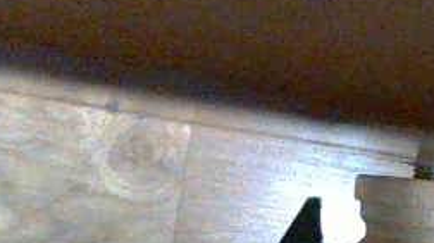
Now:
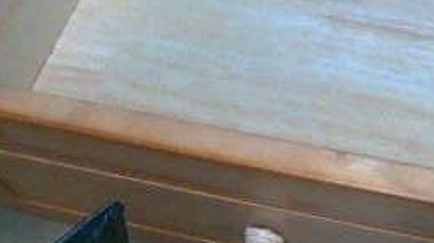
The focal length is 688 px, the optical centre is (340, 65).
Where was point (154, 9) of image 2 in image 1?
out of view
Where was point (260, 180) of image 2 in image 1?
out of view
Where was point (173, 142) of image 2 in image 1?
out of view
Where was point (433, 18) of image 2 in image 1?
out of view
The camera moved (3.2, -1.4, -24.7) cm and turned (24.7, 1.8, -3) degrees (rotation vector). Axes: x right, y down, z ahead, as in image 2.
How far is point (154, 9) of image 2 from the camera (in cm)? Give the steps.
In image 1: out of view, so can't triangulate
Depth ~ 42.9 cm
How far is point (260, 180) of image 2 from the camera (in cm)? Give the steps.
In image 1: out of view, so can't triangulate
Depth ~ 26.5 cm
